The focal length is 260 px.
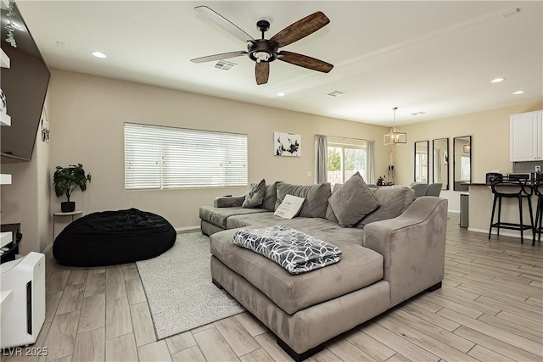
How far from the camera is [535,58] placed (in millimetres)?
3674

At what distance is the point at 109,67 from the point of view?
3967 mm

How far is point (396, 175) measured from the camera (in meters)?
8.86

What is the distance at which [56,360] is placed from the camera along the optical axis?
4.90 ft

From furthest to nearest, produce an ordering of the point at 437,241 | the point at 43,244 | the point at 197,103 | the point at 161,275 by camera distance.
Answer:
the point at 197,103, the point at 43,244, the point at 161,275, the point at 437,241

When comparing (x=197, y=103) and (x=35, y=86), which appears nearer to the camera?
(x=35, y=86)

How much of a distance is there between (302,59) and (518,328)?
9.55 feet

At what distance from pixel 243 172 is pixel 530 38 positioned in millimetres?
4955

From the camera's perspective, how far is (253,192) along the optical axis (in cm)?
454

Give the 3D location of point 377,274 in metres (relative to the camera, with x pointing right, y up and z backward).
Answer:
(0.76, -0.67, -1.86)

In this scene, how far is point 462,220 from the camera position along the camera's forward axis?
5.31m

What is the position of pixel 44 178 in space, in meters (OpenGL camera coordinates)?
(-3.16, 0.04, -3.61)

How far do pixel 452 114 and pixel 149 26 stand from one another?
7573 millimetres

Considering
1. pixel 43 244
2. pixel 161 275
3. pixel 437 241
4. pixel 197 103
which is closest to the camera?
pixel 437 241

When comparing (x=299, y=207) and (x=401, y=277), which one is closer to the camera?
(x=401, y=277)

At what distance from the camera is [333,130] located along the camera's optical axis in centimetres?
759

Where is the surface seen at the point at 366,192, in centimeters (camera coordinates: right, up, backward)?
(99, -12, -269)

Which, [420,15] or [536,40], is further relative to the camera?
[536,40]

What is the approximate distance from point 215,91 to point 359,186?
11.9ft

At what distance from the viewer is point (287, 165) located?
263 inches

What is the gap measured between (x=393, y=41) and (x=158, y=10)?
8.92 feet

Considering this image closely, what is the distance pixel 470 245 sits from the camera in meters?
3.93

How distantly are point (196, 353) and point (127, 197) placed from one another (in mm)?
3792
